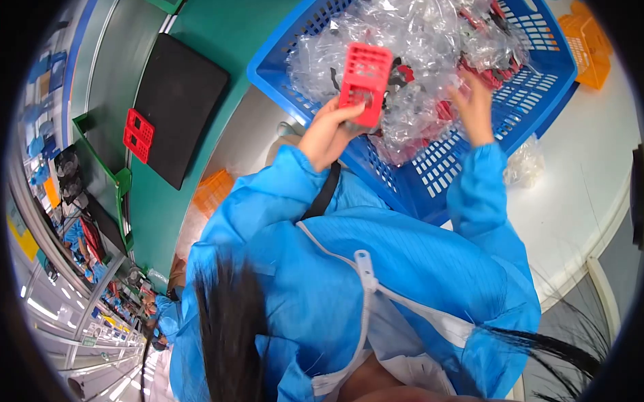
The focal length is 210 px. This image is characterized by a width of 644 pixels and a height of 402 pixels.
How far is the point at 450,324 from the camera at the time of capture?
0.301 ft

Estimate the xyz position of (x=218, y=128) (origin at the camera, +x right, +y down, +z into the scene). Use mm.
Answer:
(-241, -166, 422)

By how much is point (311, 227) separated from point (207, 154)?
15.07 inches

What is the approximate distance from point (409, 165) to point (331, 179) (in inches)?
12.80

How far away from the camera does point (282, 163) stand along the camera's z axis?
0.273m

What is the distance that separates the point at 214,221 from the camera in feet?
0.952

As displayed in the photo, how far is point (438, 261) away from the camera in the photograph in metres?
0.157

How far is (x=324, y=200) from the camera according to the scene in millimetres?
358

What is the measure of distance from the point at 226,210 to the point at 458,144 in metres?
0.554

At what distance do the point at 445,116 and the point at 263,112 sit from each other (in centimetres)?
80.7

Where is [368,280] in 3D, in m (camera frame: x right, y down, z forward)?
(0.031, 0.053, 0.131)

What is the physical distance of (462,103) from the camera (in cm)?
26.3

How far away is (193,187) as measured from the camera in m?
0.517

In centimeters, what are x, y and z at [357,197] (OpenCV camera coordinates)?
(6.0, -0.6, 35.5)

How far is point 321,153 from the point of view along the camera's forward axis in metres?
0.293

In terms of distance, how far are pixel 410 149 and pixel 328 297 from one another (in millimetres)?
576

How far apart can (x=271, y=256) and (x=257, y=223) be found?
0.098 meters

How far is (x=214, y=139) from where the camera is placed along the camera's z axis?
0.441 metres
